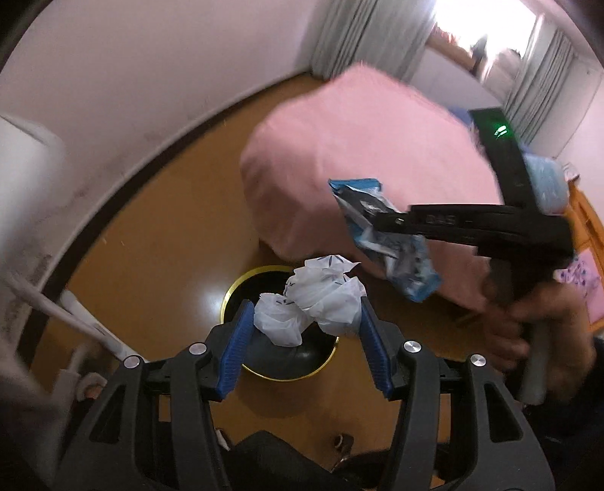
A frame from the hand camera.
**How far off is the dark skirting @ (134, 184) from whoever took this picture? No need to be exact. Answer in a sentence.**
That's 74 cm.

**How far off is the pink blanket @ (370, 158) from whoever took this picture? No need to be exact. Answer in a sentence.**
That's 54 cm.

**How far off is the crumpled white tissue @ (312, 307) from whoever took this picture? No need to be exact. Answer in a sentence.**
That's 13 cm.

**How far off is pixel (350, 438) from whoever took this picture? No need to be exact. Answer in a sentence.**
That's 48 cm.

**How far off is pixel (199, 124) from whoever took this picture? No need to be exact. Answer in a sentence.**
That's 101 cm.

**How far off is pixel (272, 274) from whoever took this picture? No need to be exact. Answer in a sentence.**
That's 53 cm.

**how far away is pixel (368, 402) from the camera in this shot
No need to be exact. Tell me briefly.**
Around 60 cm.

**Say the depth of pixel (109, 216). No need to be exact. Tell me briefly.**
About 66 cm.

